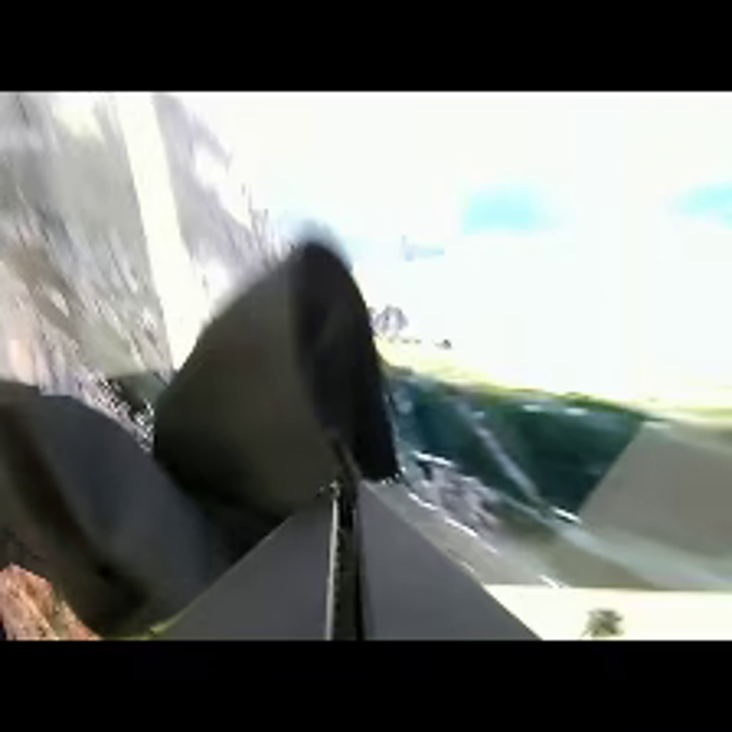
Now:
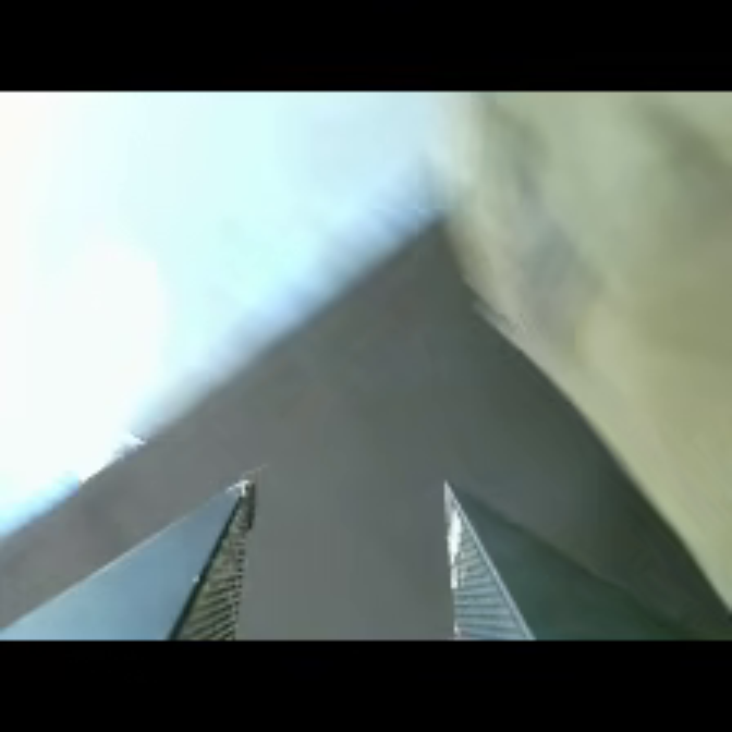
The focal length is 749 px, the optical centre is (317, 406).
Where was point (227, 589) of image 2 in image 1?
on the gripper
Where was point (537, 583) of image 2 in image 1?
on the gripper
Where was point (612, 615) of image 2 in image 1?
on the gripper
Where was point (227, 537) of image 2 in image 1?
on the gripper
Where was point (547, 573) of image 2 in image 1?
on the gripper
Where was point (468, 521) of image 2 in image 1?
on the gripper
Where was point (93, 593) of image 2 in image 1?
on the gripper
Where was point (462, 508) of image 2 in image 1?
on the gripper
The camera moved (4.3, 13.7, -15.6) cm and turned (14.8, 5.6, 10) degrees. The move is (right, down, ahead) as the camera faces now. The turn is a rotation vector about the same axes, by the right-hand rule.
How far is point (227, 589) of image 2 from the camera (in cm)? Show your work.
Match in image 1: it moves with the camera, so can't triangulate
Depth ~ 14.8 cm
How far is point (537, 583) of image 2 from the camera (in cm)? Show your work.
Match in image 1: it moves with the camera, so can't triangulate
Depth ~ 11.6 cm
